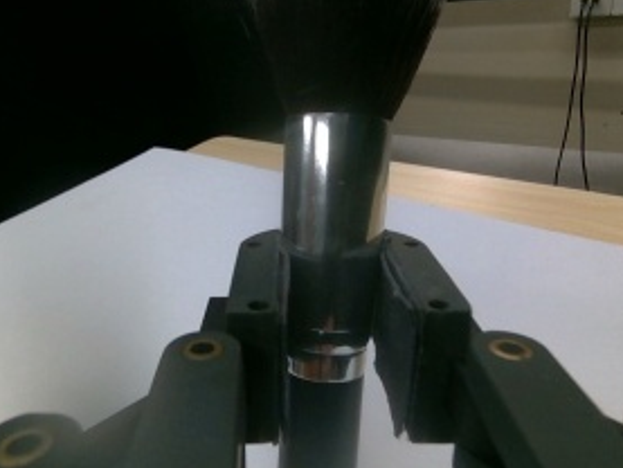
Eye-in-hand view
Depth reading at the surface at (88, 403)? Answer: 26 cm.
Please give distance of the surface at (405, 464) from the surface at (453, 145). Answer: 148 cm.
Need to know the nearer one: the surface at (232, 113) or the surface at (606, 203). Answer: The surface at (606, 203).
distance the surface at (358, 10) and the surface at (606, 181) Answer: 153 cm.
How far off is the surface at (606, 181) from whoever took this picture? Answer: 137 cm.
